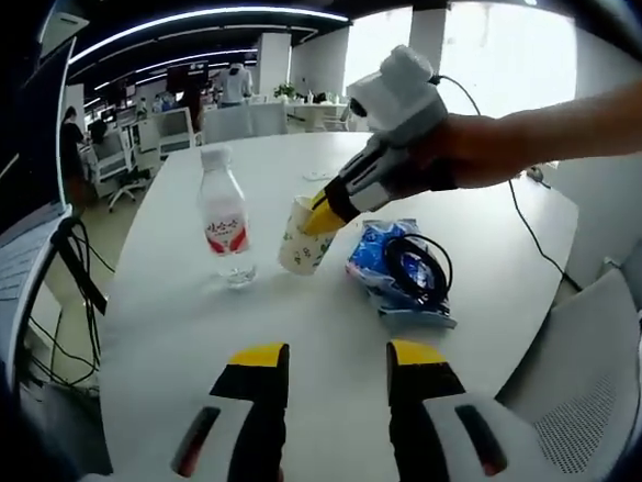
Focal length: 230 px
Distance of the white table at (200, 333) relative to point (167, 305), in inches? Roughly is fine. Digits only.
3
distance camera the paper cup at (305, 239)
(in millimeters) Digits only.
250
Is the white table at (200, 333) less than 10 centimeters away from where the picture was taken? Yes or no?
no
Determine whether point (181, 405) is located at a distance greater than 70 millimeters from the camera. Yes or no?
yes
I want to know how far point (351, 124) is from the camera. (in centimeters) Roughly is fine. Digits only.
356
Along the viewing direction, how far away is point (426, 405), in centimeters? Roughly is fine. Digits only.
5
